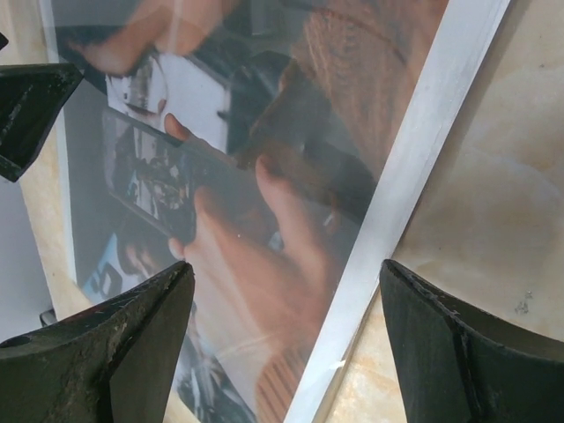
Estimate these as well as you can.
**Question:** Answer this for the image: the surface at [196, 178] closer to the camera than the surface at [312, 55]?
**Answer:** Nope

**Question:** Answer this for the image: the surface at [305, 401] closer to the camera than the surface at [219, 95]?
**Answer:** Nope

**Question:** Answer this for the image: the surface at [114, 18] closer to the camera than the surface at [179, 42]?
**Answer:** Nope

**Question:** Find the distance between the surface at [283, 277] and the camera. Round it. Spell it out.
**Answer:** Twenty centimetres

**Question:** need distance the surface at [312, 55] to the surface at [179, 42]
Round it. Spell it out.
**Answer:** Eight centimetres

